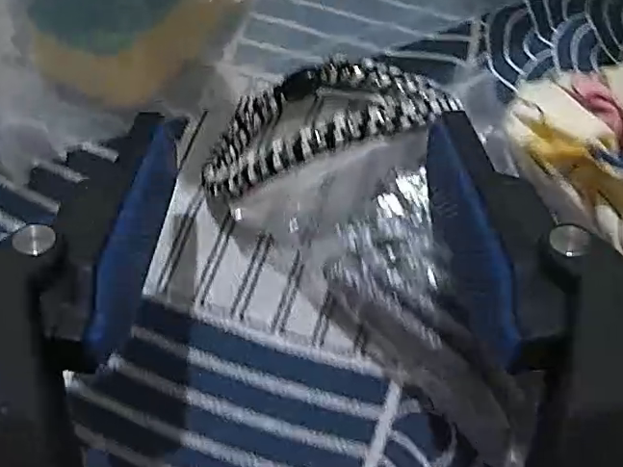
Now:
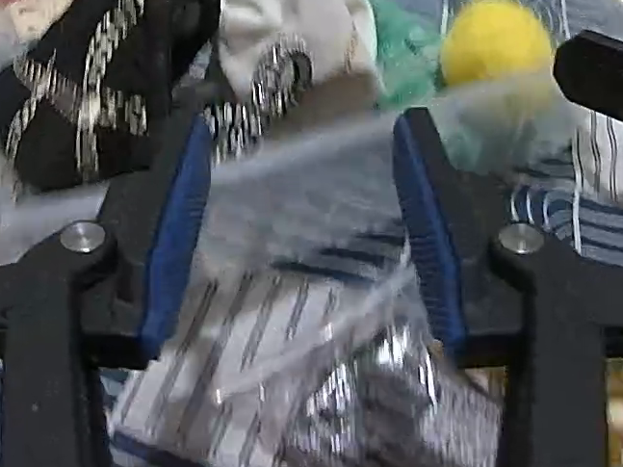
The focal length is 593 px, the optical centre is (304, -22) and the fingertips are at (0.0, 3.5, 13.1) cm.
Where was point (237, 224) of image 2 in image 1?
[269, 30]
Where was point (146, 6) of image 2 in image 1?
out of view
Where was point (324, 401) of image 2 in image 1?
[380, 224]
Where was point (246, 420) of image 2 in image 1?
[285, 262]
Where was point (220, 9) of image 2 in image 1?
out of view
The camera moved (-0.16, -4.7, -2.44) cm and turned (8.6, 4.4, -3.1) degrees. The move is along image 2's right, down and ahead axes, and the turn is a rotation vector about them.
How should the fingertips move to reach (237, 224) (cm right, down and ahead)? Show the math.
Same point in image 1: (269, 30)
Lens distortion: too large to triangulate
Estimated depth ≈ 16.2 cm
Right of the camera ≈ -2.0 cm
Down from the camera ≈ 7.2 cm
From the fingertips = (right, down, depth) - fingertips = (-2.0, 7.2, 16.2) - (0.0, 3.5, 13.1) = (-2.0, 3.7, 3.1) cm
Would the fingertips close on that exact spot? no
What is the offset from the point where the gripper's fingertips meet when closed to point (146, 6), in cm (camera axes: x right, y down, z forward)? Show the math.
Same point in image 1: out of view, so can't triangulate
Estimated depth ≈ 16.4 cm
Right of the camera = (x - centre x) × depth / focal length = (146 - 304) × 16.4 / 593 = -4.4 cm
Down from the camera = (y - centre y) × depth / focal length = (6 - (-22)) × 16.4 / 593 = 0.8 cm
From the fingertips = (right, down, depth) - fingertips = (-4.4, 0.8, 16.4) - (0.0, 3.5, 13.1) = (-4.4, -2.7, 3.3) cm
Would the fingertips close on that exact spot? no
